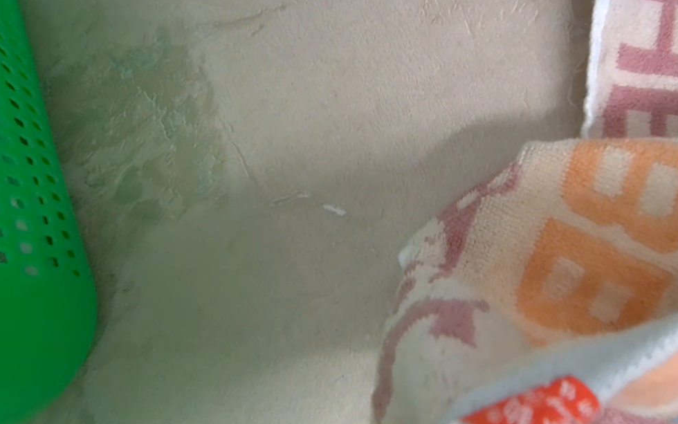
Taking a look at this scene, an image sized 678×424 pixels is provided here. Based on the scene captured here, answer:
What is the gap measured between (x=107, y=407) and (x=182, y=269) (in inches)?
2.15

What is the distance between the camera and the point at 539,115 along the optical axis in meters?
0.17

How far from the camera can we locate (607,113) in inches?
6.43

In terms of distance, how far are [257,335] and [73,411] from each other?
7.6cm

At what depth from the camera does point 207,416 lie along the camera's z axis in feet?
0.67

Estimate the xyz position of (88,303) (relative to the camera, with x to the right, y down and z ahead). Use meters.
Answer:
(-0.091, 0.030, 0.206)

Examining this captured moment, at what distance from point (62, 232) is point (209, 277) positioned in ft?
0.18

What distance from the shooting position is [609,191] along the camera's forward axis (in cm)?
13.4

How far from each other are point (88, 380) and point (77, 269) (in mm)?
45

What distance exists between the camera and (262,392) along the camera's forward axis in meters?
0.20

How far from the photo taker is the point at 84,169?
22.7 cm

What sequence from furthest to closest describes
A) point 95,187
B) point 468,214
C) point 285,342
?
1. point 95,187
2. point 285,342
3. point 468,214

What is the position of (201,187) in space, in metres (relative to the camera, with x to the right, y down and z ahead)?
(-0.054, -0.011, 0.212)

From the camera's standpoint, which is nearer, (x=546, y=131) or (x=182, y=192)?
(x=546, y=131)

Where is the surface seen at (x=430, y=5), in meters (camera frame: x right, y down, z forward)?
(0.040, -0.085, 0.191)

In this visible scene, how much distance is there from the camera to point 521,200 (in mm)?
145

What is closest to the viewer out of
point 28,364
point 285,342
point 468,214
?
point 468,214

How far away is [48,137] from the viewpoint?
21.6cm

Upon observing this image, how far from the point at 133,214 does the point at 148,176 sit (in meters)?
0.02

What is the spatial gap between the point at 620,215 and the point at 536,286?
34mm

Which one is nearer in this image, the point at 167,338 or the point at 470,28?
the point at 470,28

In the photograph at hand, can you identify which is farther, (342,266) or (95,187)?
(95,187)

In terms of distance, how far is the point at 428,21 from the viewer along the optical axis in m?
0.19
